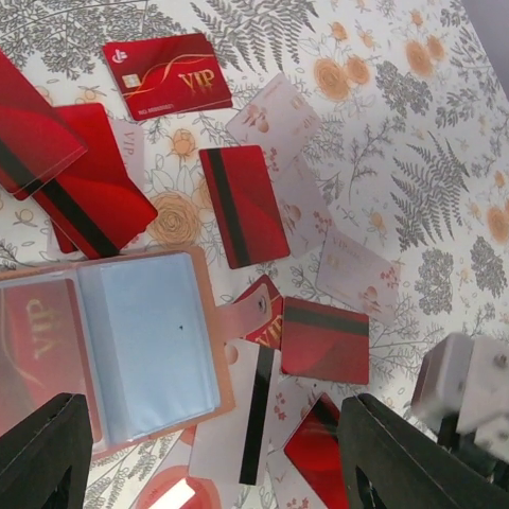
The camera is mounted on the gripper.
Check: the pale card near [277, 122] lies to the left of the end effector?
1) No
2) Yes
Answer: 1) No
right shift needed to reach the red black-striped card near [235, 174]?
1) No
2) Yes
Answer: 2) Yes
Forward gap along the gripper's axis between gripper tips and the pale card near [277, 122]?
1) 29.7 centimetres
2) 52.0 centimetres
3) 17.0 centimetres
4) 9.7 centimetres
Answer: 1) 29.7 centimetres
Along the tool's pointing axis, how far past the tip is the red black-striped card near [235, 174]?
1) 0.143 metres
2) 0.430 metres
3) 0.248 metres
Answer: 3) 0.248 metres
